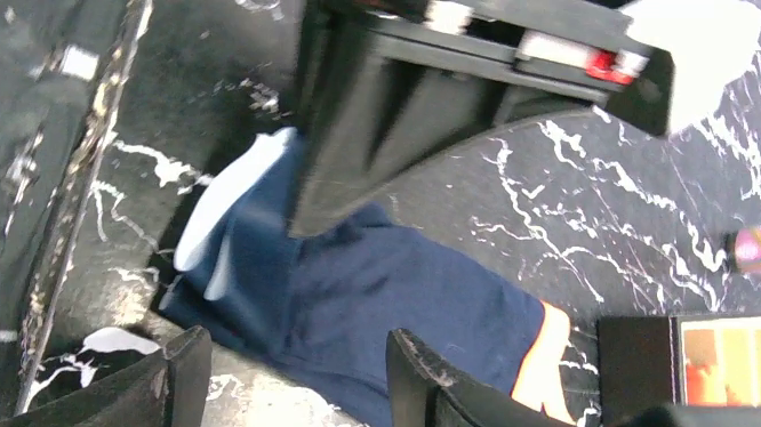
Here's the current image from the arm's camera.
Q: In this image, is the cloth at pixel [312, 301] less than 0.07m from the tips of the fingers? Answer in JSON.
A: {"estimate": true}
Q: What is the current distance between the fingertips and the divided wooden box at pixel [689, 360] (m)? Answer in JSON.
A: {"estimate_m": 0.290}
